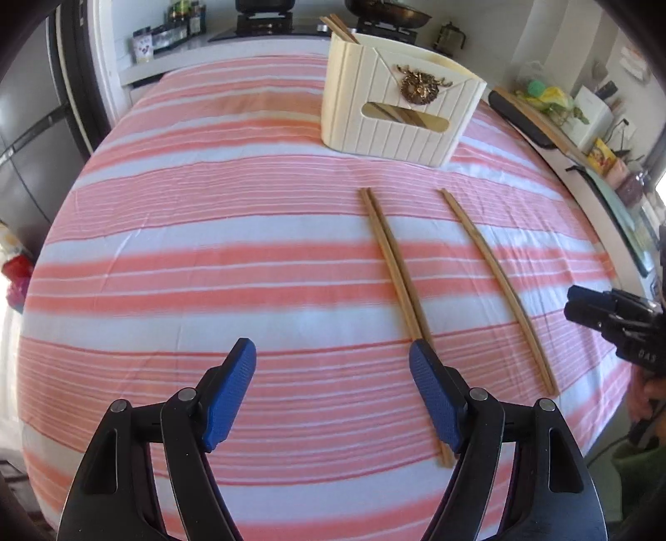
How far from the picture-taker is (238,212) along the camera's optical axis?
0.20 meters

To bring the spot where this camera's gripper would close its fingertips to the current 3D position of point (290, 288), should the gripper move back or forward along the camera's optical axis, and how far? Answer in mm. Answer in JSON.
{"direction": "forward", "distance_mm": 40}

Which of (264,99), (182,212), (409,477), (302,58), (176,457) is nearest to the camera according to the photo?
(176,457)

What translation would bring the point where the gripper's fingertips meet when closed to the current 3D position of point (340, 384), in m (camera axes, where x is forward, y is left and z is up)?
(0.013, -0.006, -0.030)

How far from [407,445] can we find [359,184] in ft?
0.72

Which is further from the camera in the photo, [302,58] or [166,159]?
[302,58]

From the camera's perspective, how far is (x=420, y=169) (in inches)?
10.30

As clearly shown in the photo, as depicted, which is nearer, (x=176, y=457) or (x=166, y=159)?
(x=176, y=457)

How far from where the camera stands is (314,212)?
206 millimetres

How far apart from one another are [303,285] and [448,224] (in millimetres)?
153

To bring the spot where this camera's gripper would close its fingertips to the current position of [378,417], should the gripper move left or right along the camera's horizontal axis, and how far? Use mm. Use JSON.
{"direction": "right", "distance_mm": 28}

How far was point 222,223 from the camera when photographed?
0.621 feet

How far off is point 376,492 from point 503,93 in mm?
838

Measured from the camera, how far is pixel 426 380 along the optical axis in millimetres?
91

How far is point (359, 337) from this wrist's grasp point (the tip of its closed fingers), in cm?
3.6

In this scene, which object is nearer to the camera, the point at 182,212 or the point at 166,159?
the point at 182,212

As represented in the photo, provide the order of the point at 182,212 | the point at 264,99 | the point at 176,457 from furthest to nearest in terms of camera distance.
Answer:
the point at 264,99
the point at 182,212
the point at 176,457

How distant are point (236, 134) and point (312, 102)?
5.44 inches

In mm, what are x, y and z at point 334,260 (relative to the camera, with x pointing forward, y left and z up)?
(186, -3, 11)

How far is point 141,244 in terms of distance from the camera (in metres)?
0.17

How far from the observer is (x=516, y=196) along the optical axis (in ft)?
0.92

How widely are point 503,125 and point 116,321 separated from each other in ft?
2.56

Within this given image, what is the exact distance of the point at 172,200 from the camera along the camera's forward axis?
195mm

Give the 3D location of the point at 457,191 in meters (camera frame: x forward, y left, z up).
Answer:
(0.255, -0.142, 0.095)

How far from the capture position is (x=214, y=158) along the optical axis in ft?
0.75

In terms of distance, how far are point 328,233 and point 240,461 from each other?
0.557ft

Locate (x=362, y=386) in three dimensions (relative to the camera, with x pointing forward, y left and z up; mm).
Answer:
(145, -19, -67)
